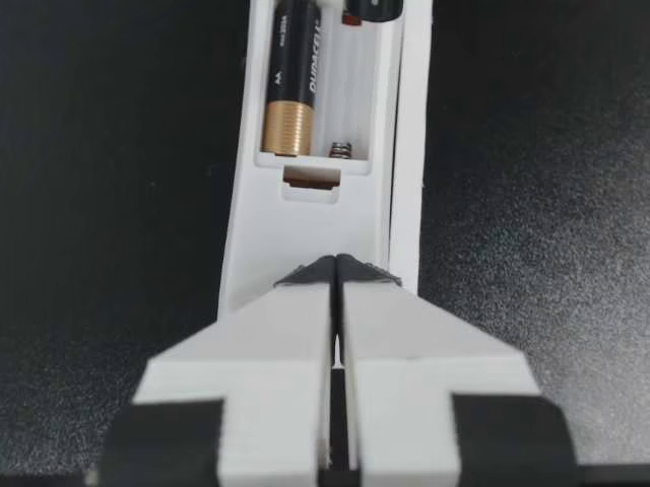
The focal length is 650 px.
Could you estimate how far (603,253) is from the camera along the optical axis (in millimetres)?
207

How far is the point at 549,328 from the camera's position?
204mm

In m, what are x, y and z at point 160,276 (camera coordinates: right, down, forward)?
(-0.058, 0.012, 0.204)

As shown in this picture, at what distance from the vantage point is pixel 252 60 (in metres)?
0.191

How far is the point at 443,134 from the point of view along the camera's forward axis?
0.689ft

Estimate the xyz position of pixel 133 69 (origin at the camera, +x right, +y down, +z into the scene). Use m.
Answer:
(-0.069, -0.056, 0.211)

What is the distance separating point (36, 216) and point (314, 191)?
9.2cm

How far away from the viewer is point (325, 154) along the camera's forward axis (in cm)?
18.9

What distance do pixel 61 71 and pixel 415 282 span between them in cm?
13.4

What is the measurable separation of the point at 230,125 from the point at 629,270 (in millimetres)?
136

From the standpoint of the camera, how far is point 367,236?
179 mm

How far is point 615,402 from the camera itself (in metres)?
0.201

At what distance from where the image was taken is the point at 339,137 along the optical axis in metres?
0.189

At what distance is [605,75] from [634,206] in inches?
1.75

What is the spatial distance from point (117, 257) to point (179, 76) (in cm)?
6.2

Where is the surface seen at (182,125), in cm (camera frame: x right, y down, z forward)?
(-5.2, -3.7, 20.9)

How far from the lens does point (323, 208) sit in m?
0.180

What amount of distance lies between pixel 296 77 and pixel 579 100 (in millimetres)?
95
